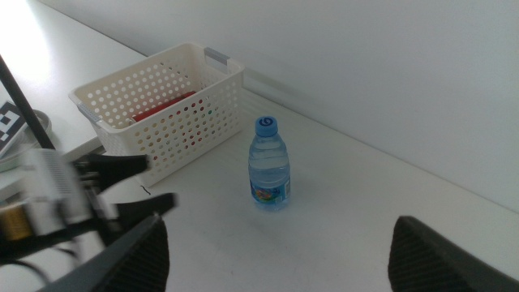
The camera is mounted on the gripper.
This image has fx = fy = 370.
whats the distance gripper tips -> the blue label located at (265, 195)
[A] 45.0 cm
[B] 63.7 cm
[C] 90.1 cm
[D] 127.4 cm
A
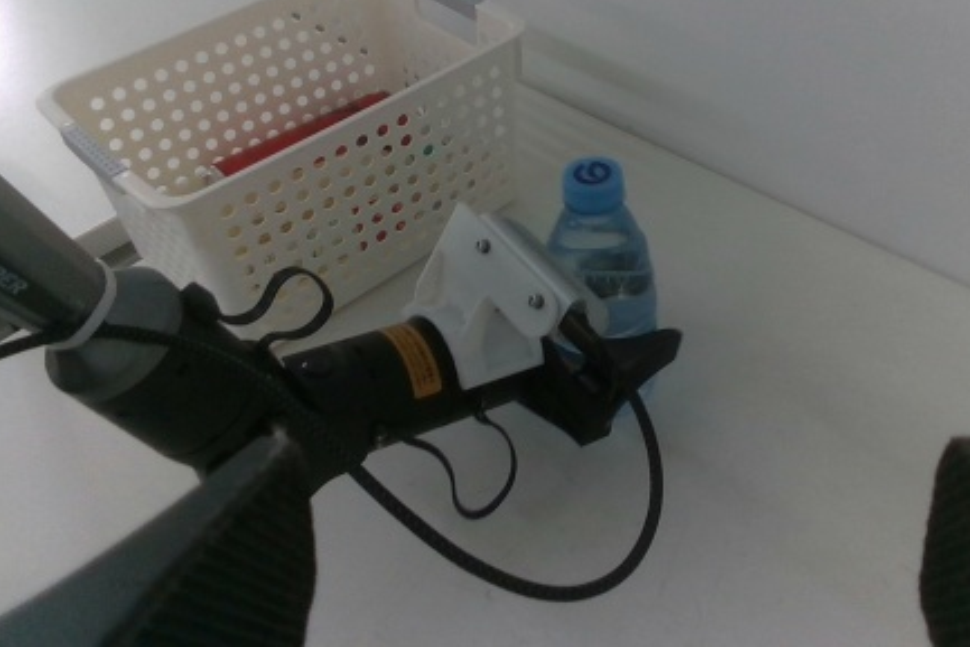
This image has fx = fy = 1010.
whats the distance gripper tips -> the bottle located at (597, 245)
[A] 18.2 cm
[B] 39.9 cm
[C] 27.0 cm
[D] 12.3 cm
B
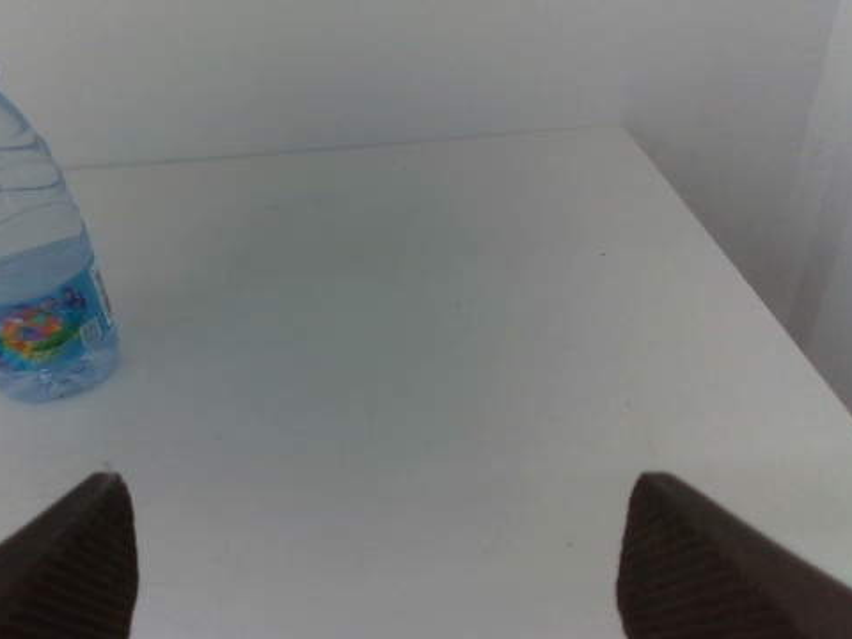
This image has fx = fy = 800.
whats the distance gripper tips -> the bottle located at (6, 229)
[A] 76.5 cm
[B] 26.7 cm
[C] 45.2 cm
B
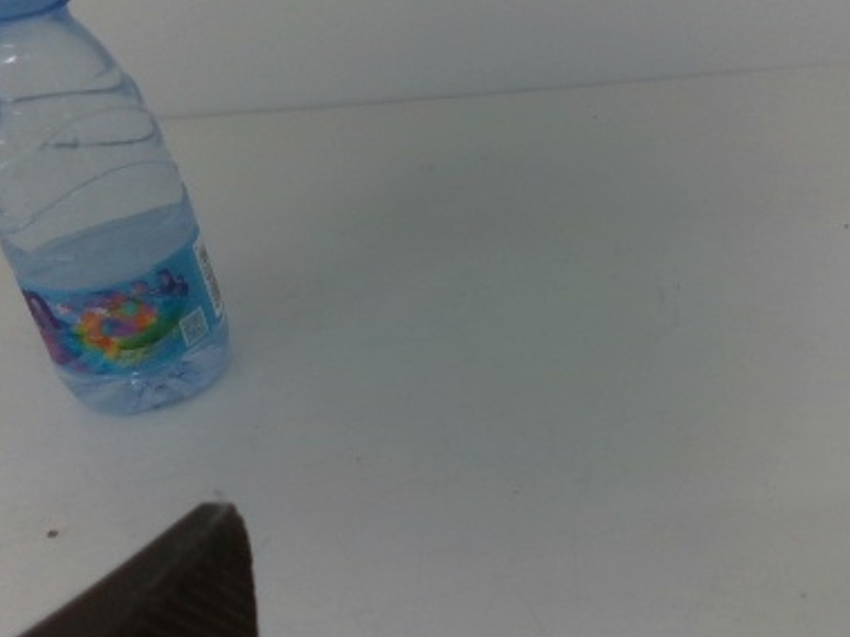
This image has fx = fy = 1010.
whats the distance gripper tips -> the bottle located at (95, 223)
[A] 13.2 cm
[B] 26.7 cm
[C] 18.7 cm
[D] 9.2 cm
B
